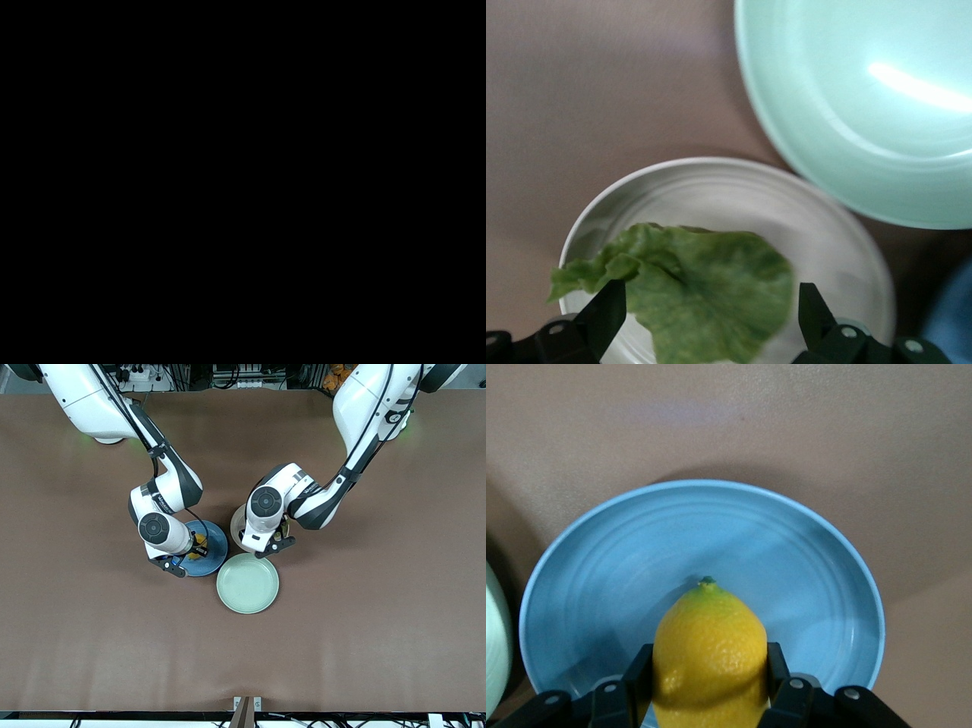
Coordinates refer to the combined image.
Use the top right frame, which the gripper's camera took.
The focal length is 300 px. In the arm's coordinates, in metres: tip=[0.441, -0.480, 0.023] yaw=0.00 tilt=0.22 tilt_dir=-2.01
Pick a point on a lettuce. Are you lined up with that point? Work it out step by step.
Lettuce: at (714, 292)
Going straight down, the gripper lands at: (715, 284)
Error right in the image ≈ -0.001 m
Error up in the image ≈ -0.006 m
Image right, in the arm's axes = (cos(yaw), sin(yaw)) = (cos(0.00), sin(0.00)) = (1.000, 0.000)
Image up, in the arm's axes = (-sin(yaw), cos(yaw)) = (0.000, 1.000)
Move = error right * image right + error up * image up = -0.001 * (1.000, 0.000) + (-0.006) * (0.000, 1.000) = (-0.001, -0.006) m
Goal = tip + move = (0.441, -0.480) + (-0.001, -0.006) = (0.440, -0.486) m
Distance to move = sqrt((-0.001)^2 + (-0.006)^2) = 0.006 m
Lined up (within 0.02 m)? 0.006 < 0.02, so yes
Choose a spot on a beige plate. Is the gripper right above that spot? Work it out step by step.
Beige plate: at (714, 178)
Going straight down, the gripper lands at: (715, 284)
Error right in the image ≈ 0.000 m
Error up in the image ≈ 0.063 m
Image right, in the arm's axes = (cos(yaw), sin(yaw)) = (cos(0.00), sin(0.00)) = (1.000, 0.000)
Image up, in the arm's axes = (-sin(yaw), cos(yaw)) = (0.000, 1.000)
Move = error right * image right + error up * image up = 0.000 * (1.000, 0.000) + 0.063 * (0.000, 1.000) = (0.000, 0.063) m
Goal = tip + move = (0.441, -0.480) + (0.000, 0.063) = (0.441, -0.417) m
Distance to move = sqrt(0.000^2 + 0.063^2) = 0.063 m
Lined up (within 0.02 m)? 0.063 >= 0.02, so no
